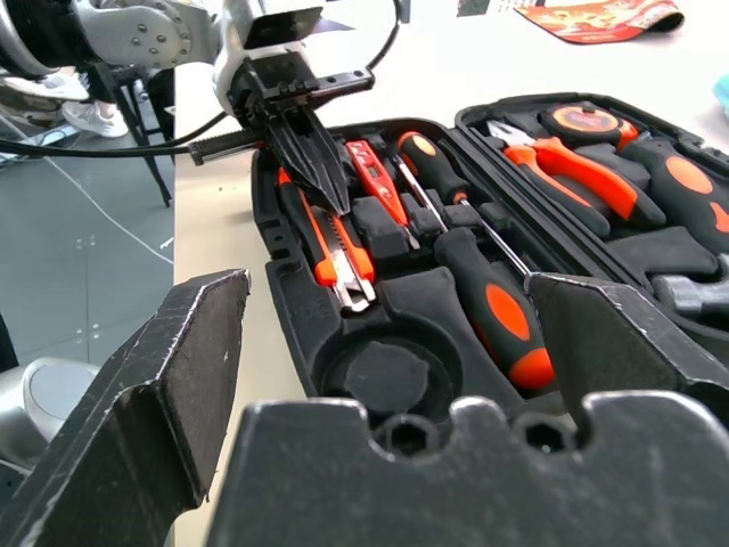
**What is the depth value of the screwdrivers located at column 489, row 284? (Unit: cm)**
Depth: 20.7 cm.

**What is the depth value of pixel column 460, row 243? (Unit: cm)**
Depth: 23.1 cm.

**What is the depth value of pixel column 313, row 107? (Unit: cm)**
Depth: 28.2 cm.

**What is the depth value of pixel column 548, row 288? (Unit: cm)**
Depth: 9.4 cm.

**What is the depth value of pixel column 294, row 310? (Unit: cm)**
Depth: 20.5 cm.

**What is the depth value of pixel column 271, row 140? (Unit: cm)**
Depth: 26.8 cm.

**Estimate depth: pixel column 704, row 199. (Unit: cm)**
I'd say 24.4 cm.

